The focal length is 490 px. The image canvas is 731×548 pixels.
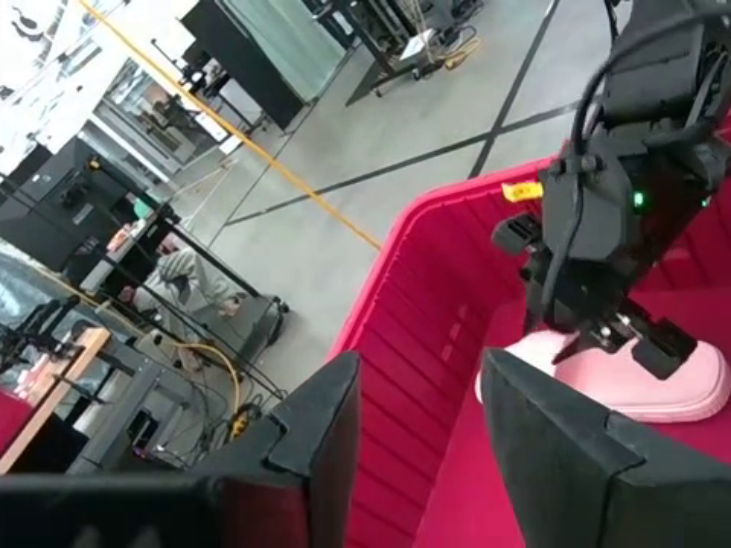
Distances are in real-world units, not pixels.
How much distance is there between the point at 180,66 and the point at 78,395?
4.451 meters

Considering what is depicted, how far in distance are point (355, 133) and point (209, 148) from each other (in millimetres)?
2384

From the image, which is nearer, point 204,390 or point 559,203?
point 559,203

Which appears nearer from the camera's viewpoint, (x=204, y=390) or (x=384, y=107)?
(x=204, y=390)

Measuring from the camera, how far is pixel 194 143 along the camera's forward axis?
6249 millimetres

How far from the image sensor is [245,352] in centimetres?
317.6

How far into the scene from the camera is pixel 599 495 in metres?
0.060

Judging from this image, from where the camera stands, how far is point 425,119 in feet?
13.188

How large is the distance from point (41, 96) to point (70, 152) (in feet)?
10.491

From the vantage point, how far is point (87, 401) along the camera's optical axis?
280.7 centimetres

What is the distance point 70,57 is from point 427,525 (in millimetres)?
6177

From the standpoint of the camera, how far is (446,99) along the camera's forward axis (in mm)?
3967

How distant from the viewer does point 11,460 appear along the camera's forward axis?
6.892 feet

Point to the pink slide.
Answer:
[641,381]

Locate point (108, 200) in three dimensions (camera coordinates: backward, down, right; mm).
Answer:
(-2635, -394, -1368)

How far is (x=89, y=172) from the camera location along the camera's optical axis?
8.401 ft

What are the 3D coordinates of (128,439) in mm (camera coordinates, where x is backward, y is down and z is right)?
(-2693, 907, -1299)

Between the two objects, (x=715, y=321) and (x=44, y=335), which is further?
(x=44, y=335)
